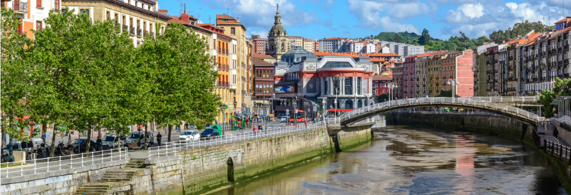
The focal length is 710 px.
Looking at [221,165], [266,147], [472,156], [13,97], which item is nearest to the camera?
[13,97]

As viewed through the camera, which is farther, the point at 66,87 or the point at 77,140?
the point at 77,140

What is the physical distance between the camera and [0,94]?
32.5 metres

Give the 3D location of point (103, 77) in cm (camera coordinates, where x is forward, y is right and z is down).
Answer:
(4112, -1058, -118)

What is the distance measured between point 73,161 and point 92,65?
18.9 ft

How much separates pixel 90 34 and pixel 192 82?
44.8 ft

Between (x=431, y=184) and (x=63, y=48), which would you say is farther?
(x=431, y=184)

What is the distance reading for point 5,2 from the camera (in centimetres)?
4947

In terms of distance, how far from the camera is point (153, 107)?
161ft

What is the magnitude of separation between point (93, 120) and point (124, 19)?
117 feet

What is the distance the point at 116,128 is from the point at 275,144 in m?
20.4

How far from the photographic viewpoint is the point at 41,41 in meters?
39.0

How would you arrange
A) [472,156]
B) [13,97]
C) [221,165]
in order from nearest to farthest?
[13,97] < [221,165] < [472,156]

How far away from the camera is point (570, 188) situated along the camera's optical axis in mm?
44969

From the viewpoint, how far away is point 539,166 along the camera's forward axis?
6272 cm

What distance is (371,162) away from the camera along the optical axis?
223 feet

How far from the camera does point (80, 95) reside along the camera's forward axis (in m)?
39.2

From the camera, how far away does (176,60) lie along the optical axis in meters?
53.4

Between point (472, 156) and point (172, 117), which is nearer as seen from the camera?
point (172, 117)

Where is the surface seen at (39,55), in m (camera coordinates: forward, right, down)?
(36.84, -12.84, -2.17)

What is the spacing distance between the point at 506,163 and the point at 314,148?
18.9m

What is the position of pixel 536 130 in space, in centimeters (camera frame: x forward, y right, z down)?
(7694, 2728, 360)

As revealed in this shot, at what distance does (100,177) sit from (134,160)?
393 centimetres
